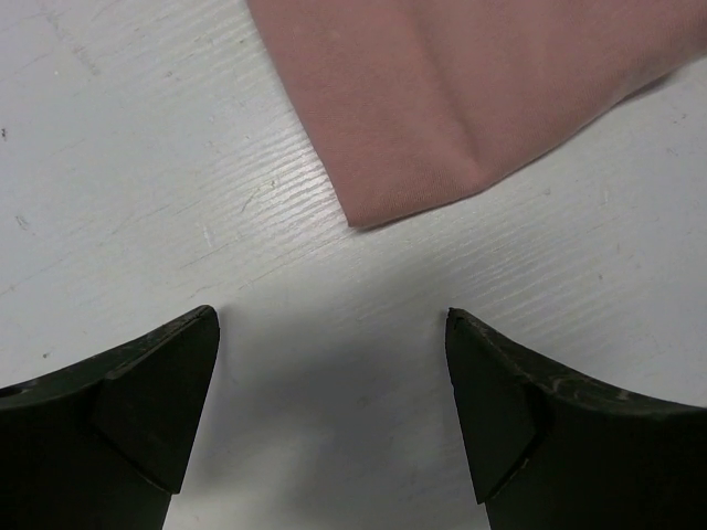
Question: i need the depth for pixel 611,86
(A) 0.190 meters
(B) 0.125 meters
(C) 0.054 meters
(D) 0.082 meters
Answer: B

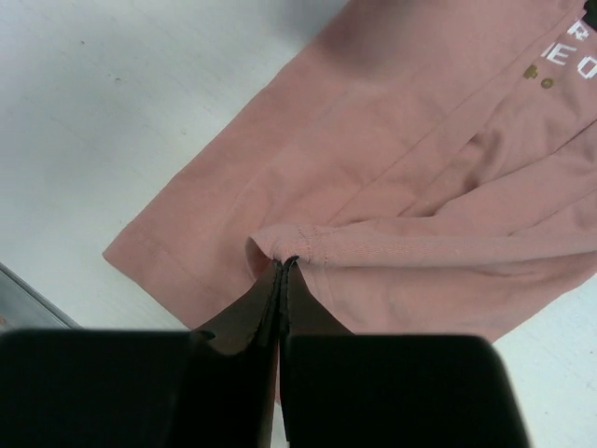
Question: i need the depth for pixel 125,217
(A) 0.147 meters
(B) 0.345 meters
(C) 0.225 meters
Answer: C

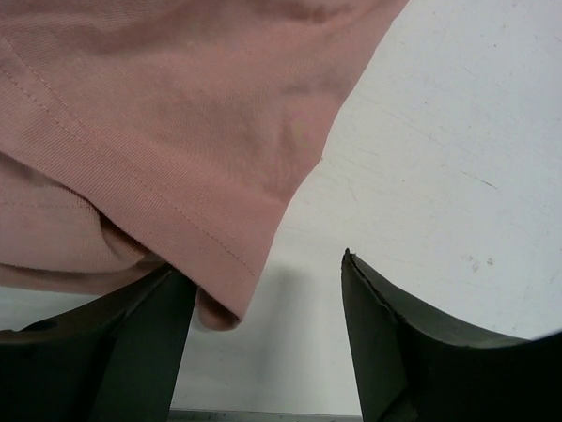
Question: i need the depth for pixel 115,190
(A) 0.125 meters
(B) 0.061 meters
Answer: A

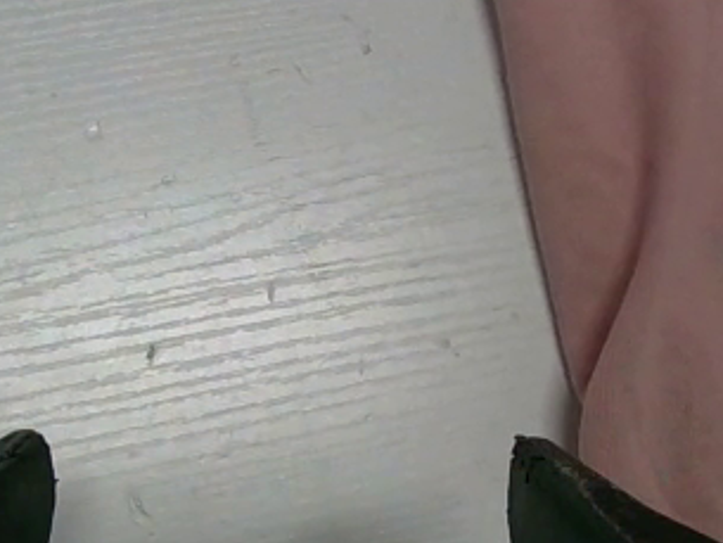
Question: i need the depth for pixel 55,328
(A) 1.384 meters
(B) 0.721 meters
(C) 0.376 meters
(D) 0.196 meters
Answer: D

